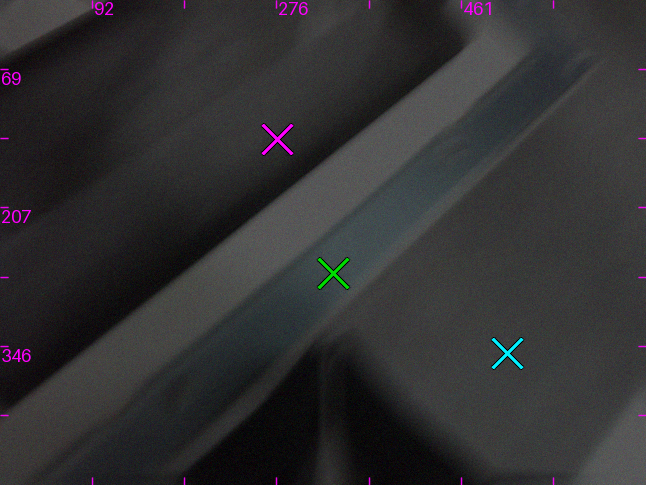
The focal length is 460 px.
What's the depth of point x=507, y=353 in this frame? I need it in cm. ~20 cm
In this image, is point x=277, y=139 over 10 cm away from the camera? yep
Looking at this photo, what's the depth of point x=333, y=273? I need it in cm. ~15 cm
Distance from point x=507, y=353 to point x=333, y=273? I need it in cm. ~10 cm
